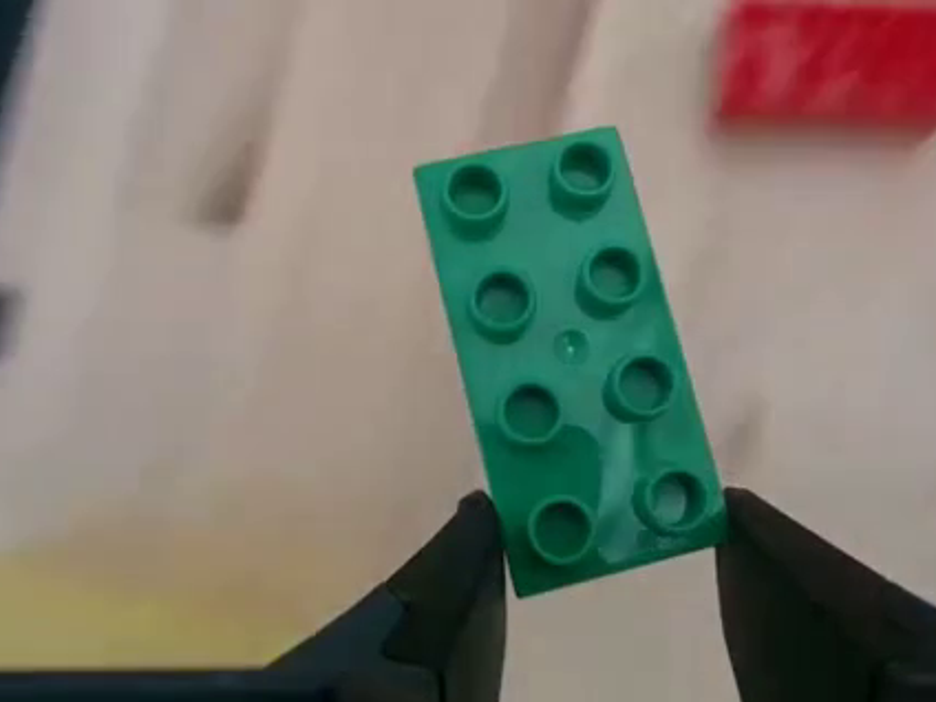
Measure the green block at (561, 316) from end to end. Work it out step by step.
Real size ≈ 6.5 cm
Edges: (518, 145), (625, 567)
Apparent size = √((625 - 518)² + (567 - 145)²) = 435 px
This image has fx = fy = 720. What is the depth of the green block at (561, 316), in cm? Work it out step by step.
Distance from the camera = focal length · real size / apparent size = 720 · 6.5 / 435 = 10.8 cm
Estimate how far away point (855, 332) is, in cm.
20.5
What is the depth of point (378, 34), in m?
0.229
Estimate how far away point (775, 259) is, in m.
0.209
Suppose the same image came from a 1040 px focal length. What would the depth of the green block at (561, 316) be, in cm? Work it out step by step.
Distance from the camera = focal length · real size / apparent size = 1040 · 6.5 / 435 = 15.5 cm
